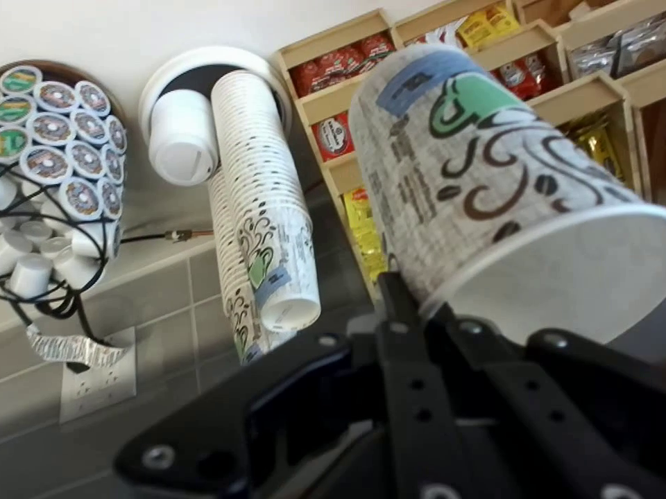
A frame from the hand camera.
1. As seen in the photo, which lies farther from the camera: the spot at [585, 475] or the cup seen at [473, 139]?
My answer is the cup seen at [473, 139].
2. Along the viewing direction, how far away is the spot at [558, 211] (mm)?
Approximately 124 mm.
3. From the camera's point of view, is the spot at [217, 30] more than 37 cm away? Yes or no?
yes
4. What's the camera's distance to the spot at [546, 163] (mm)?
I'd say 138 mm.
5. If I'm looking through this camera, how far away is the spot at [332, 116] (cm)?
Looks like 65.3 cm.
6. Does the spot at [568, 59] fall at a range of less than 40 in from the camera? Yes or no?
yes
